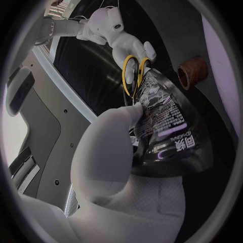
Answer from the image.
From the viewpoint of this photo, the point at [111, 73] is 101.8 cm away.
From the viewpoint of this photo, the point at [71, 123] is 112.6 cm away.
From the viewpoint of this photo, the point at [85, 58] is 88.1 cm away.
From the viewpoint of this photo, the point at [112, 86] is 114.9 cm away.
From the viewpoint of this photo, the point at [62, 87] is 105.8 cm away.
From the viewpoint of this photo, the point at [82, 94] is 131.2 cm away.
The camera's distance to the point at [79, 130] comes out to 120.9 cm.
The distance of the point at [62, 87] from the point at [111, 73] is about 108.3 cm.
